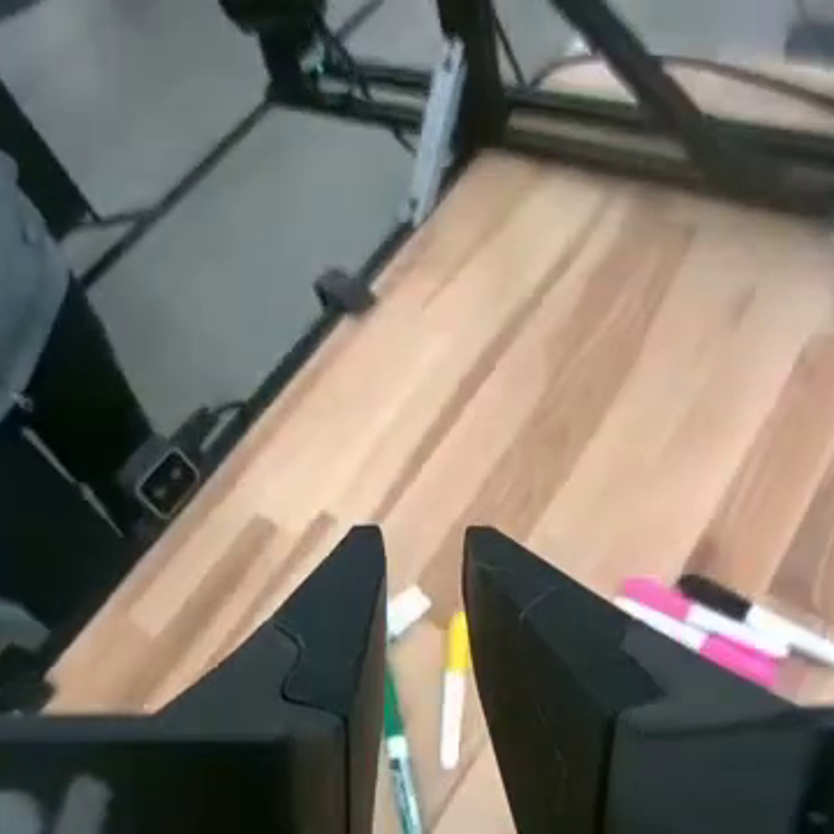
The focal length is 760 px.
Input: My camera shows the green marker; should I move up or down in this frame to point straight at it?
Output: down
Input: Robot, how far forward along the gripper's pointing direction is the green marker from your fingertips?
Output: 8.7 inches
